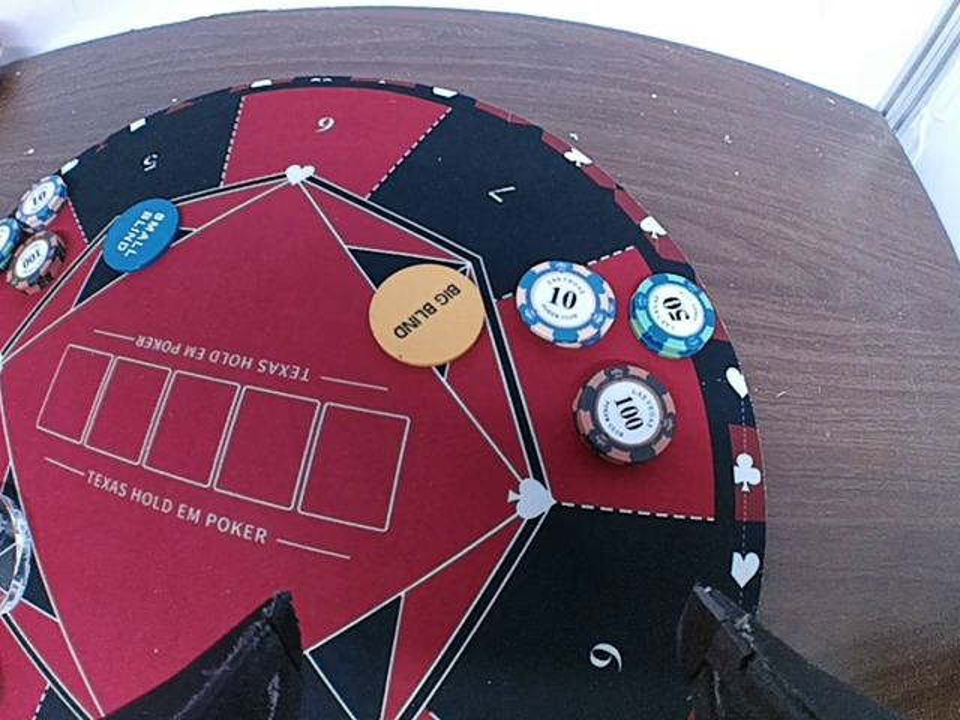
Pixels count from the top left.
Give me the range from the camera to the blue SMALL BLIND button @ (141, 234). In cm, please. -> 22.4cm
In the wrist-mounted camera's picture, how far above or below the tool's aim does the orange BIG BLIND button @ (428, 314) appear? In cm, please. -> Up: 1.8cm
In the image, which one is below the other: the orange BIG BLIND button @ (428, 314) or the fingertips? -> The fingertips
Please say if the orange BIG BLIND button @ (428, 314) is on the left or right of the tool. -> Left
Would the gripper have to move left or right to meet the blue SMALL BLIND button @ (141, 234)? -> Left
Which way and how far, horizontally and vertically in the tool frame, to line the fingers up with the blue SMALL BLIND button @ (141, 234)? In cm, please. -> Left: 18.7cm and up: 5.7cm
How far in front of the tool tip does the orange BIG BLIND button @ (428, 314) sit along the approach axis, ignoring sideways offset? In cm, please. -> 13.9cm
